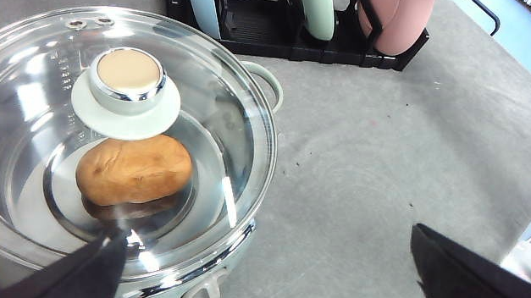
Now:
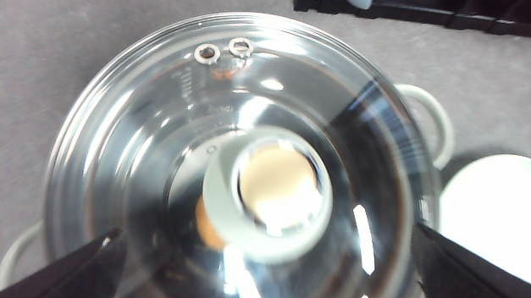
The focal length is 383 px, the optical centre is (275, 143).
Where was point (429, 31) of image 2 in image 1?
[277, 62]
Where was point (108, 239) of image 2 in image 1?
on the gripper
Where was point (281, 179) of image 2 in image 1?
[132, 67]
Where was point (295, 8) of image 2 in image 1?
hidden
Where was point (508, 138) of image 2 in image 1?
[350, 130]
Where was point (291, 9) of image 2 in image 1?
hidden
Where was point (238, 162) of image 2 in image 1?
[96, 58]
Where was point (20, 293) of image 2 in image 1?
on the gripper
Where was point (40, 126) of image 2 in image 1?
out of view
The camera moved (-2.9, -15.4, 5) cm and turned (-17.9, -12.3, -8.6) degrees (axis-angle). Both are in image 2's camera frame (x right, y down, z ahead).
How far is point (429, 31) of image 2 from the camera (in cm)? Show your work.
Match in image 1: (277, 62)
Lens distortion: small
Corrected for the turn = (277, 62) rotated by (17.9, 12.3, 8.6) degrees = (391, -73)
Disparity in y = -73 - 31 = -104 px
Pixels from centre = -73 - 143 = -216 px
Depth = (focal length × move down - pixels from centre × move ahead) / disparity = (383 × (-15.4) - (-216) × 5) / (-104) = (-5898.2 - (-1080)) / (-104) = -4818.2 / (-104) = 46.3 cm
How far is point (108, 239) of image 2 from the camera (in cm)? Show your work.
Match in image 1: it moves with the camera, so can't triangulate
Depth ≈ 10.1 cm
